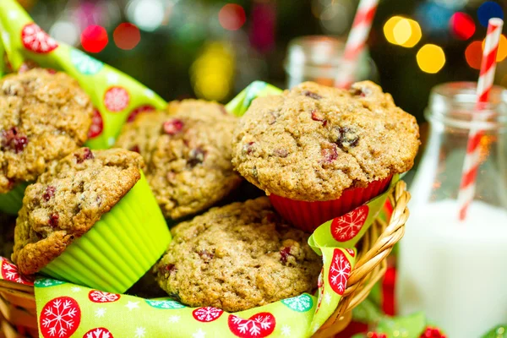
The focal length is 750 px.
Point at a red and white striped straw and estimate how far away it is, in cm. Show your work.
Location: (478, 117)
Endpoints: (461, 219), (497, 18)
Size in the image = √((497 − 461)² + (219 − 18)²) = 204 px
Physical size ≈ 9.9 cm
Depth = focal length × physical size / size in the image = 750 × 9.9 / 204 = 36.4 cm
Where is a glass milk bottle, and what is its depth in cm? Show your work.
Location: (324, 62)
Endpoints: (286, 58), (376, 68)
Size in the image = √((376 − 286)² + (68 − 58)²) = 91 px
Physical size ≈ 6.0 cm
Depth = focal length × physical size / size in the image = 750 × 6.0 / 91 = 49.5 cm
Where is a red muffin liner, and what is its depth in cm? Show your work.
Location: (325, 208)
Endpoints: (282, 215), (388, 185)
Size in the image = √((388 − 282)² + (215 − 185)²) = 110 px
Physical size ≈ 4.8 cm
Depth = focal length × physical size / size in the image = 750 × 4.8 / 110 = 32.7 cm
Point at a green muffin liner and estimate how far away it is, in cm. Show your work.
Location: (117, 244)
Endpoints: (71, 281), (159, 210)
Size in the image = √((159 − 71)² + (281 − 210)²) = 113 px
Physical size ≈ 4.9 cm
Depth = focal length × physical size / size in the image = 750 × 4.9 / 113 = 32.5 cm
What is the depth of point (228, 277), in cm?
31.1
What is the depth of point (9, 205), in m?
0.360
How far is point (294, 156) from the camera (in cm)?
31.3
